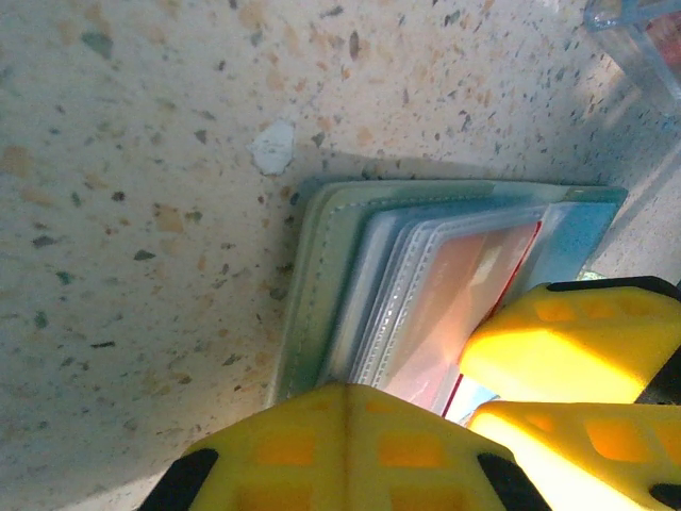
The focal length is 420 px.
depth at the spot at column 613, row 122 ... 14.1 centimetres
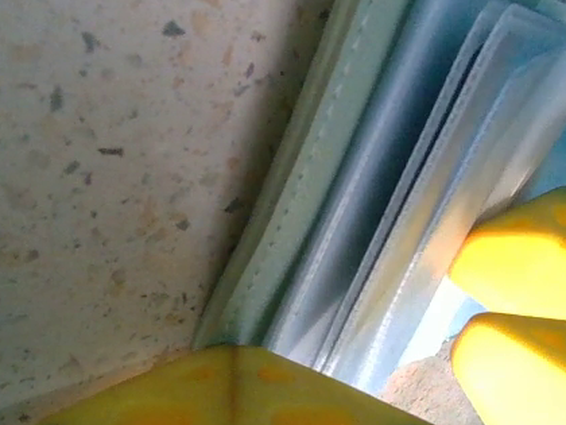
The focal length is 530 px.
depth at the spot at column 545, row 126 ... 13.2 centimetres
